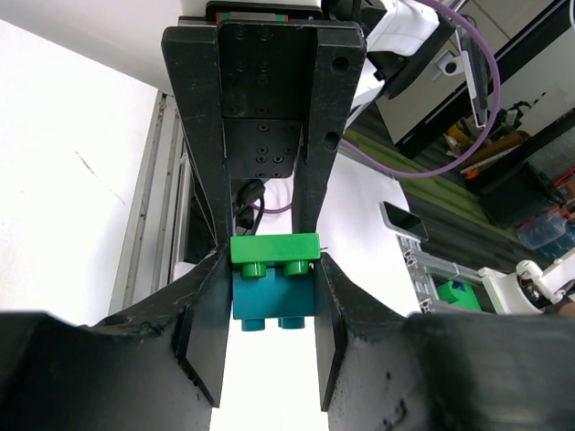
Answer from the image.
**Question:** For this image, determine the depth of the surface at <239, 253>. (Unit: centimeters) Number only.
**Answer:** 12.6

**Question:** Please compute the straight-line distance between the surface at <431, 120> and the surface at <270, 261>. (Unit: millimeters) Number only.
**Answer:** 3758

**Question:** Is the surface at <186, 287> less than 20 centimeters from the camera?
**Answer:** Yes.

